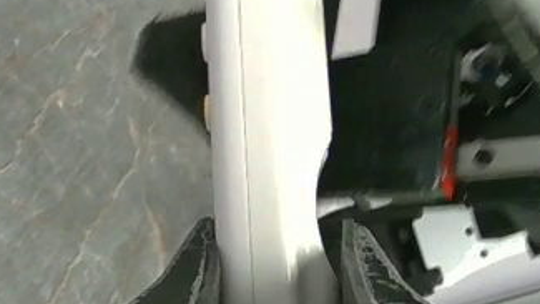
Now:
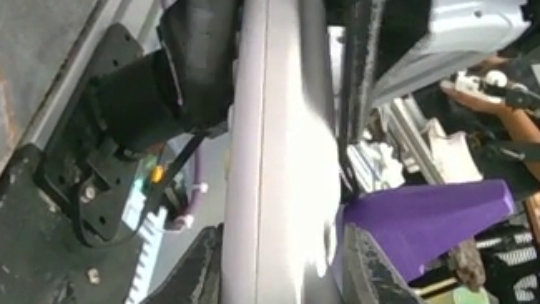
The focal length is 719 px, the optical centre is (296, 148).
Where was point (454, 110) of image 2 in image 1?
out of view
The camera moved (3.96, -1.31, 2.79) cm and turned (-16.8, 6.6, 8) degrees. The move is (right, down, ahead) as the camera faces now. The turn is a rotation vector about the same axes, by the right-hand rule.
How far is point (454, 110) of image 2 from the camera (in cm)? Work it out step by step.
Same point in image 1: out of view, so can't triangulate
Depth by eye ≈ 152.2 cm
